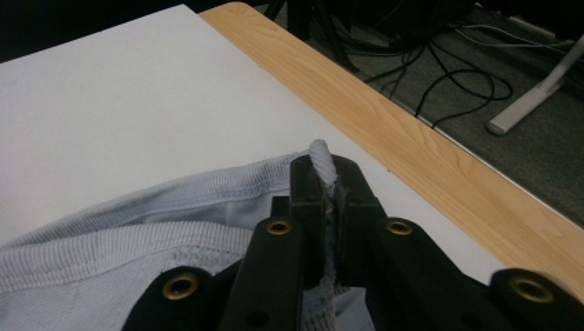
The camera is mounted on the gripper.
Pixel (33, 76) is 0.0 inches above the work surface.
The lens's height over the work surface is 8.8 inches.
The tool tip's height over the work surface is 5.0 inches.
